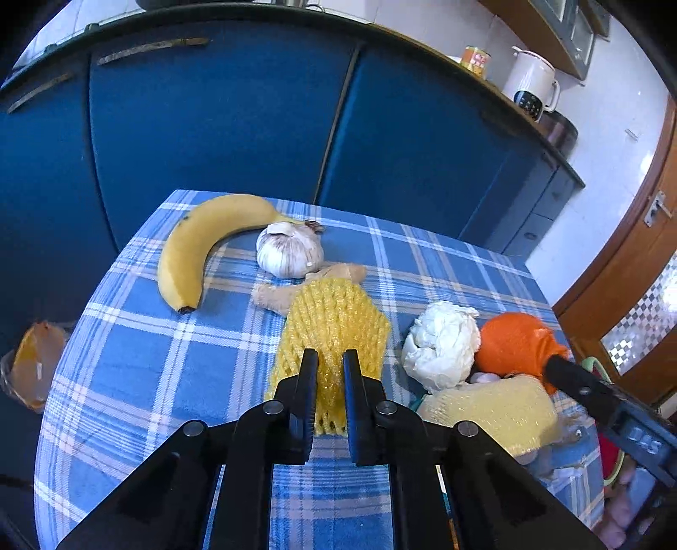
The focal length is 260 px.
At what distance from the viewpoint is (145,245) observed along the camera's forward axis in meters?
0.198

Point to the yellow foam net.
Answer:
(334, 326)

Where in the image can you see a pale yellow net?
(495, 413)

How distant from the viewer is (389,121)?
0.364 metres

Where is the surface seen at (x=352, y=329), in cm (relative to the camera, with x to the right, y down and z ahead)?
(1.0, 2.0, 12.9)

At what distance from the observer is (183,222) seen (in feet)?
0.587

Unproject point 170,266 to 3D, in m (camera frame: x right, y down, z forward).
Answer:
(-0.112, -0.015, 0.155)

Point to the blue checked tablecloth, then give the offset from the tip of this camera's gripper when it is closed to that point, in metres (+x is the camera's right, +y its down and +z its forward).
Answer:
[127,339], offset (-0.143, 0.000, 0.008)

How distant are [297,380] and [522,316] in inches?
6.59

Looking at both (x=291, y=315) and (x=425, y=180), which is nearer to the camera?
(x=291, y=315)

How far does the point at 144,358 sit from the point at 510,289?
0.402 m

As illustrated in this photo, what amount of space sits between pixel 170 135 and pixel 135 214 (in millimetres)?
144

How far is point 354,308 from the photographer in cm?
13.6

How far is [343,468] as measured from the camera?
124mm

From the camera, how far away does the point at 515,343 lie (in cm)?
14.3

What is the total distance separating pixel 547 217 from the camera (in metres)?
0.856

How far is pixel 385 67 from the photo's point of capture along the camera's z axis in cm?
28.4

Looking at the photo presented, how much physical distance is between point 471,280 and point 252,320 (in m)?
0.246

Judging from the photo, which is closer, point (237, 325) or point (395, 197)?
point (237, 325)

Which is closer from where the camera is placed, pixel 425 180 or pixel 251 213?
pixel 251 213
